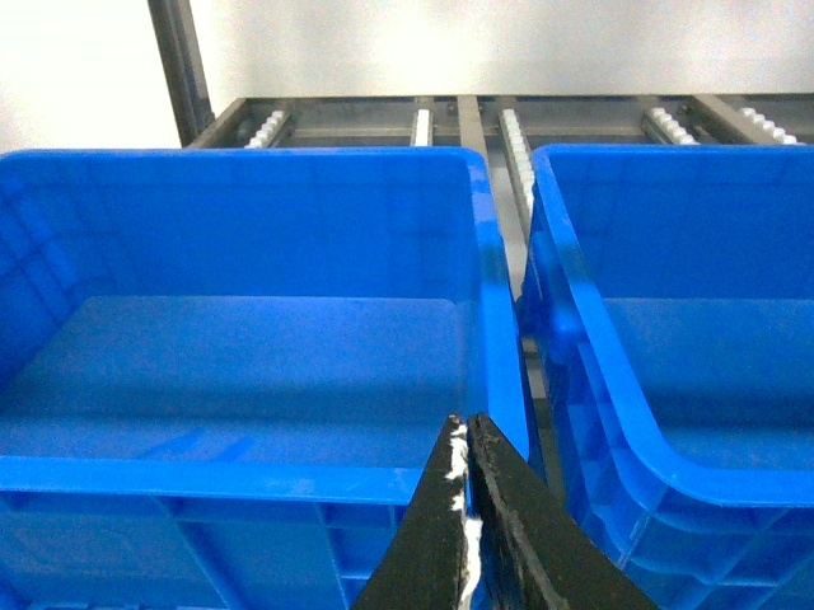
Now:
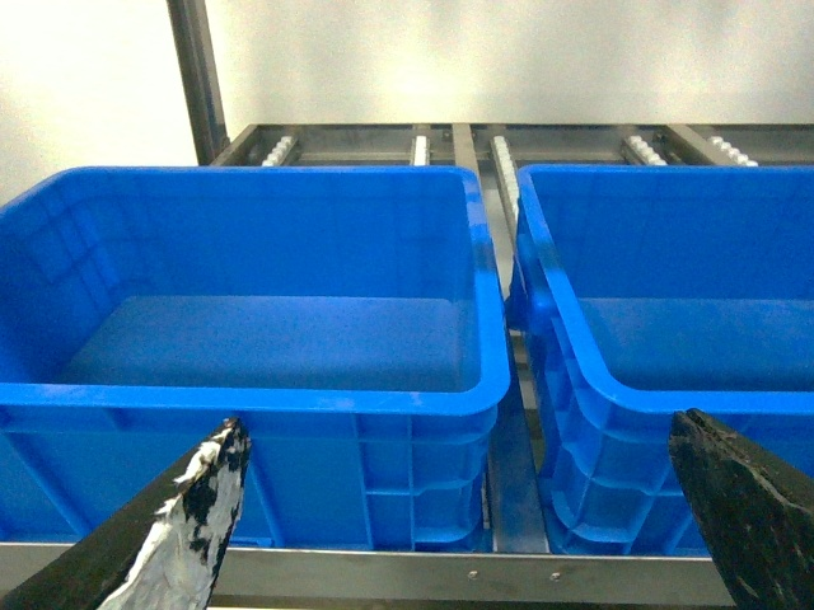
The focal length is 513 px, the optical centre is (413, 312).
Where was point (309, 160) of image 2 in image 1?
[303, 137]
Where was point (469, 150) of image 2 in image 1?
[476, 125]
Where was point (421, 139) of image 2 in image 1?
[424, 113]
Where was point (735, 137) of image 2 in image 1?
[769, 109]
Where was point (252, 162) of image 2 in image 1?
[238, 140]
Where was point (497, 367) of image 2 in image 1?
[512, 428]
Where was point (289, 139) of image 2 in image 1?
[280, 114]
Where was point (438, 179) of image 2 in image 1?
[439, 163]
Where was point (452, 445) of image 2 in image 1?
hidden
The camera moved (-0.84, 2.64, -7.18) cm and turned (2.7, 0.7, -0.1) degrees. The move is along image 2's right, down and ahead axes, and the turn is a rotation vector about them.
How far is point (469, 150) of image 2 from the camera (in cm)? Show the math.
In image 1: (476, 125)
Lens distortion: small
Without the rotation = (476, 125) rotated by (-2.7, -0.7, 0.1) degrees = (469, 152)
Parallax in y = 152 - 150 = 2 px, too small to triangulate
Depth by eye ~ 95.6 cm
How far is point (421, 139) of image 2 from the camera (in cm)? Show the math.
In image 1: (424, 113)
Lens distortion: small
Without the rotation = (424, 113) rotated by (-2.7, -0.7, 0.1) degrees = (418, 140)
Parallax in x = 418 - 421 = -3 px, too small to triangulate
Depth by eye ~ 106.5 cm
